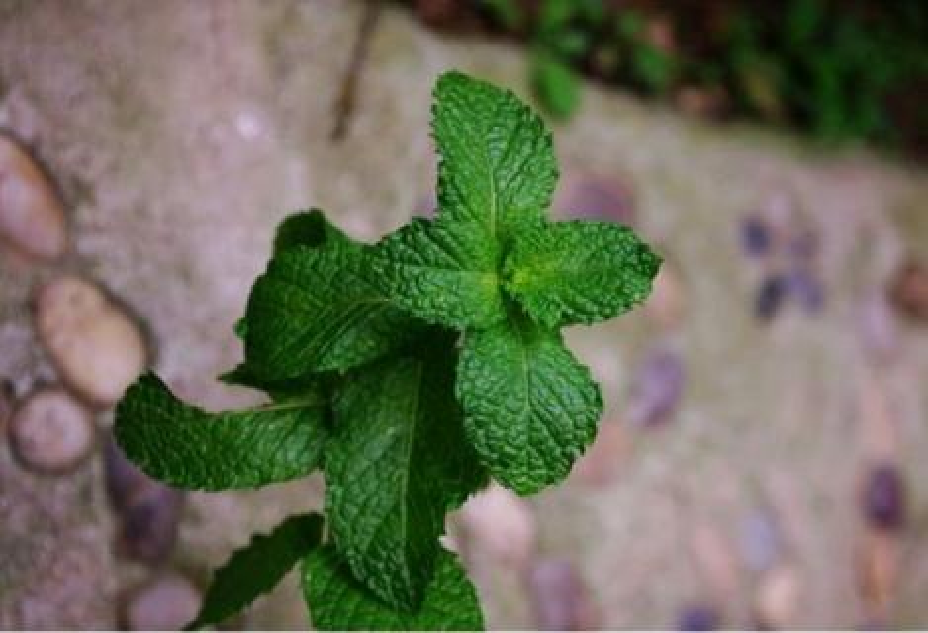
> Please tell me whether the purple pebble at pixel x=885, y=497 or the embedded pebble at pixel x=90, y=339 is farther from the camera.
A: the embedded pebble B: the purple pebble
B
> Q: distance between the embedded pebble at pixel x=90, y=339 and the purple pebble at pixel x=885, y=497?
A: 65 centimeters B: 34 centimeters C: 124 centimeters D: 236 centimeters
B
> Can u tell how long the embedded pebble at pixel x=90, y=339 is
A: 7 centimeters B: 4 centimeters
B
